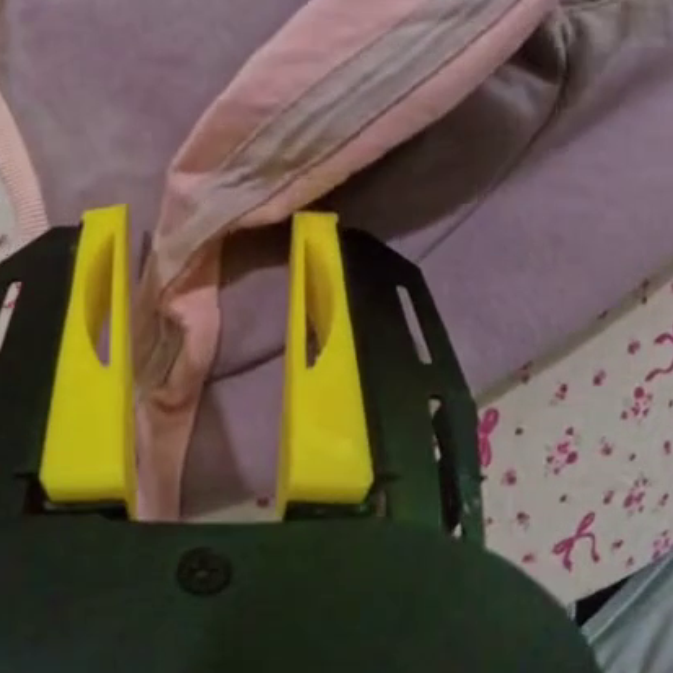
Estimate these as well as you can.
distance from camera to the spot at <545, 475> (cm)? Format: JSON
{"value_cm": 20.3}
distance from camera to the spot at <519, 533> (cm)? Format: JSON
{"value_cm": 20.4}
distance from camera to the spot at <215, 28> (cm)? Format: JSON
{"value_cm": 16.7}
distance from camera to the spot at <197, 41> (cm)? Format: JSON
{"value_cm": 16.7}
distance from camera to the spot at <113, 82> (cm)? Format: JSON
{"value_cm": 16.5}
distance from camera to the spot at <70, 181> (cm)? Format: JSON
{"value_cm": 16.7}
